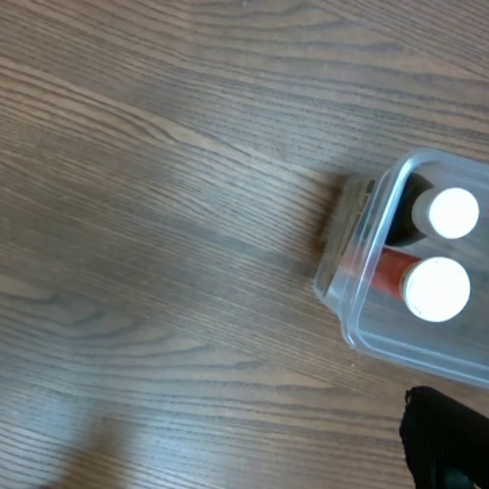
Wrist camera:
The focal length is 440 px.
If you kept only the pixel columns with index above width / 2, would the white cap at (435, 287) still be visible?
yes
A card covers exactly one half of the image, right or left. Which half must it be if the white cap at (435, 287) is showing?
left
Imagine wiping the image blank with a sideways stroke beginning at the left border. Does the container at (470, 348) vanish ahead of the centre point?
no
